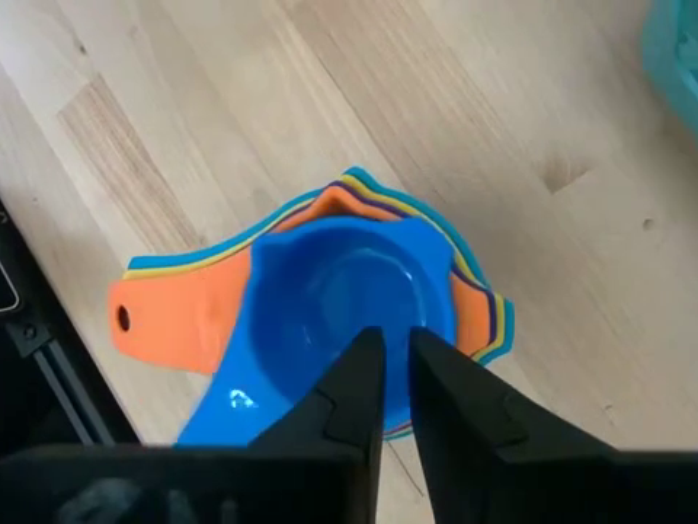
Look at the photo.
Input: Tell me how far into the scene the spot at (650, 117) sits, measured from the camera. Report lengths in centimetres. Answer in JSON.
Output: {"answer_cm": 17.2}
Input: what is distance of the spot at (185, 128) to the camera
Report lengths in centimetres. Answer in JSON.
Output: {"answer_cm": 22.3}
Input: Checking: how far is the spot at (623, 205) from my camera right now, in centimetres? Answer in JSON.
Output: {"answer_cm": 17.8}
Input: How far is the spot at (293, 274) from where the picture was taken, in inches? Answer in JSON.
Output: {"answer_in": 5.1}
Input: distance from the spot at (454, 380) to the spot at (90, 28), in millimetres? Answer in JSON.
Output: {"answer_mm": 251}
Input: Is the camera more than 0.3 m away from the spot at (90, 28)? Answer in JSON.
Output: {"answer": false}
